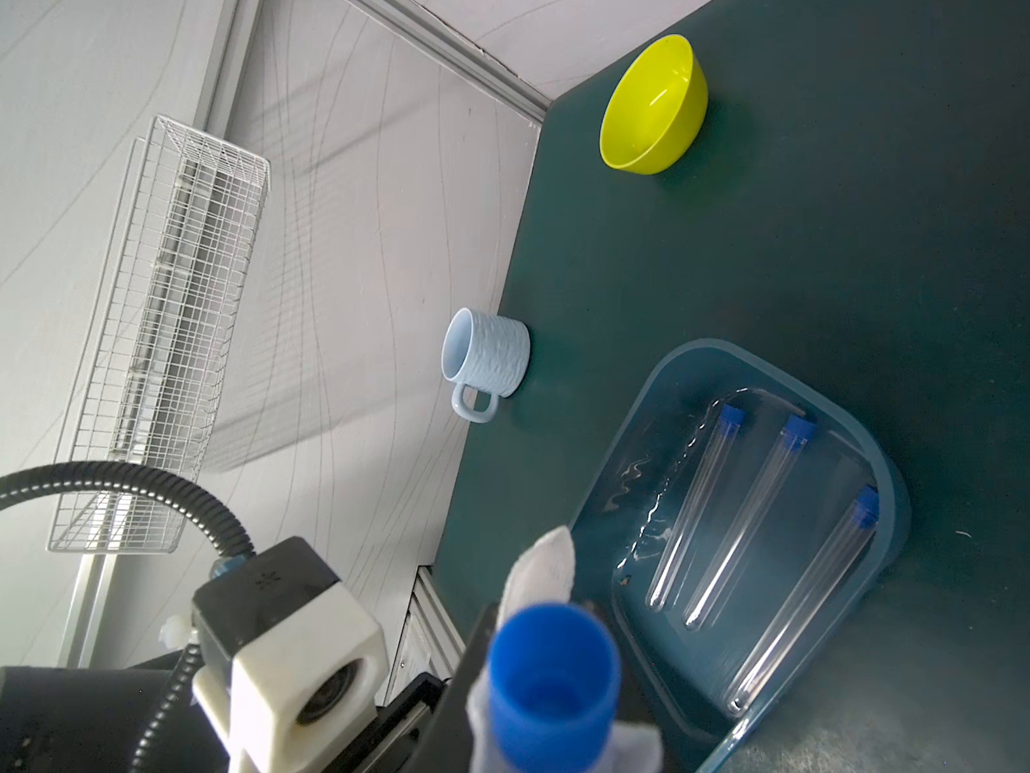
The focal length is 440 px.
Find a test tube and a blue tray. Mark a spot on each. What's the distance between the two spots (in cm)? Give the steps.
Test tube: at (730, 414), depth ≈ 32.2 cm
Blue tray: at (682, 663), depth ≈ 31.7 cm
Difference across the image ≈ 17.0 cm
Depth difference = 32.2 - 31.7 = 0.5 cm
Distance = √(difference across the image² + depth difference²) = √(17.0² + 0.5²) = 17.0 cm
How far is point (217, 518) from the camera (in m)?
0.153
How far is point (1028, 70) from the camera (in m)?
0.236
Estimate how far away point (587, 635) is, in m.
0.071
